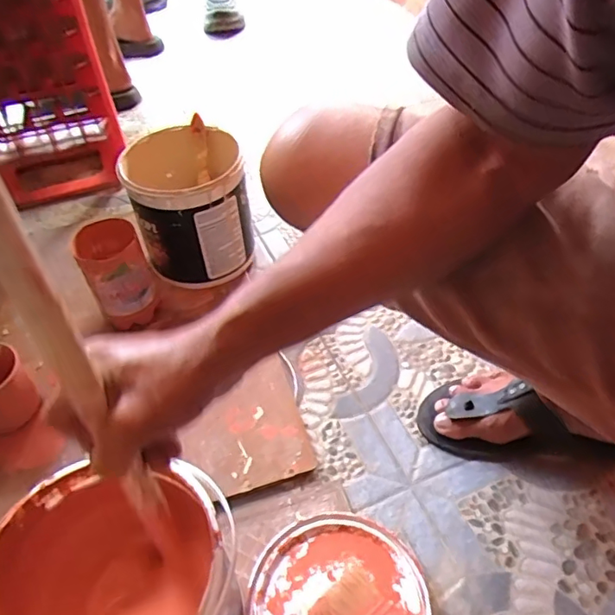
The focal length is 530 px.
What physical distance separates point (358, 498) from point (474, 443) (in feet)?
0.514

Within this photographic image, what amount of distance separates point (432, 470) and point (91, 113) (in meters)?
1.038

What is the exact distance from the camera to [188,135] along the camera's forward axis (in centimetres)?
82.3

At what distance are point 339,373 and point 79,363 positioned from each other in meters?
0.464

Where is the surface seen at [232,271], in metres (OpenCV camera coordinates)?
(-0.119, -0.057, 0.849)

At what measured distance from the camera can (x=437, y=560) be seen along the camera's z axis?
0.564 m

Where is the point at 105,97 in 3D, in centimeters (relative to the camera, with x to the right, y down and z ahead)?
(-43.7, -45.6, 115.5)

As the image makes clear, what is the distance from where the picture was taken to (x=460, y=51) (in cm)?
30.8

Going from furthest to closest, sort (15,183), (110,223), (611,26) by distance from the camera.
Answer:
(15,183), (110,223), (611,26)

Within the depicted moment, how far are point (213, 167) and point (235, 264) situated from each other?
15.8 cm

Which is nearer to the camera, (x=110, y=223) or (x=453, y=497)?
(x=453, y=497)

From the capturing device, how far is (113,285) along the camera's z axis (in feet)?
2.341

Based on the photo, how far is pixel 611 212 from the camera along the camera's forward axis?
1.350 ft

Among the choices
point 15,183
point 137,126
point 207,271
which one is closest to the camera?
point 207,271

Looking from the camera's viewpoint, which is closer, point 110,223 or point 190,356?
point 190,356

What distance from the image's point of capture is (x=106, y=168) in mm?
1065

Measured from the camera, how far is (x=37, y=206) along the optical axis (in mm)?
1035

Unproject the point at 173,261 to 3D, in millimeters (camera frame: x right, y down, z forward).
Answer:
(-203, -70, 805)

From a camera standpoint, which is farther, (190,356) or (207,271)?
(207,271)

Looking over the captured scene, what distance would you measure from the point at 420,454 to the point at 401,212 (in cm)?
39.0

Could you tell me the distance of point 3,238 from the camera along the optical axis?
10.14 inches

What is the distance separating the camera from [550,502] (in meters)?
0.606

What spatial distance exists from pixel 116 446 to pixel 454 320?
0.269 m
